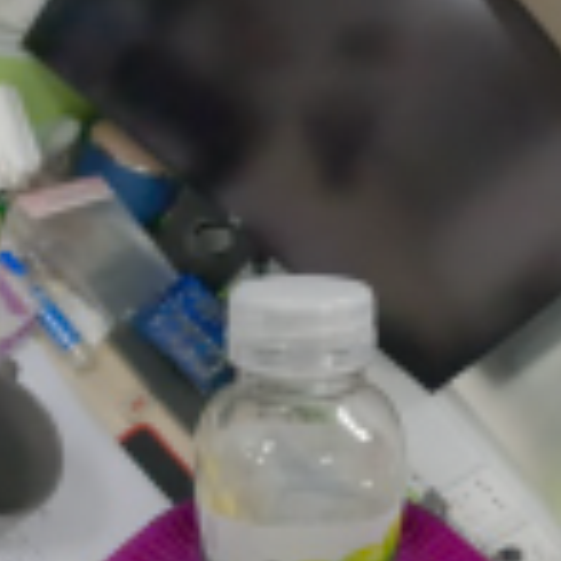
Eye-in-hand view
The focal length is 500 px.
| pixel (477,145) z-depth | 16 inches. |
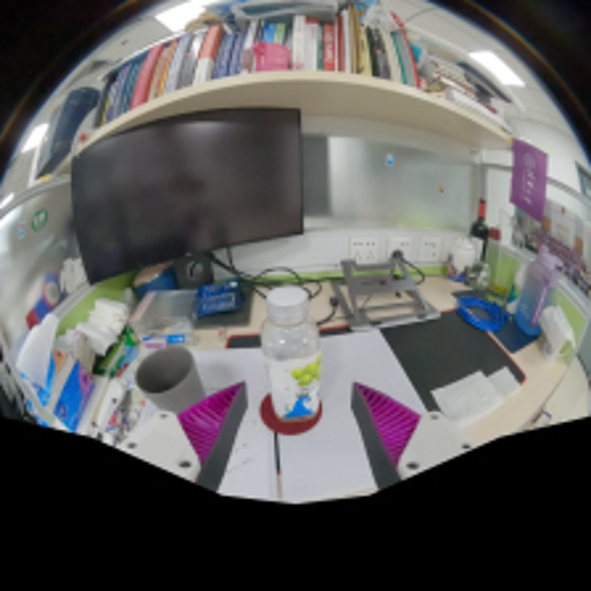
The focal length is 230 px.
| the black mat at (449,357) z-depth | 14 inches. |
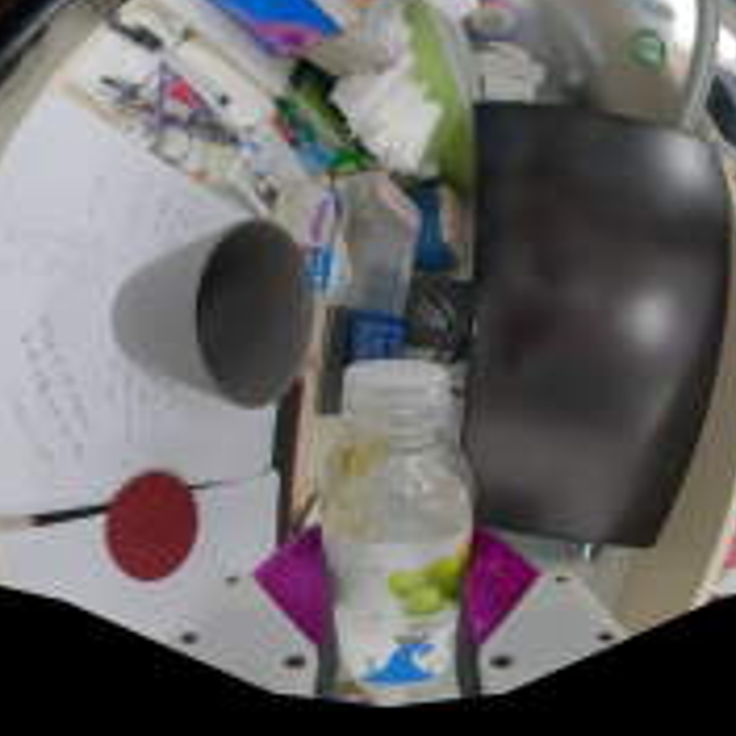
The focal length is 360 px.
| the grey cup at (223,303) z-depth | 8 inches. |
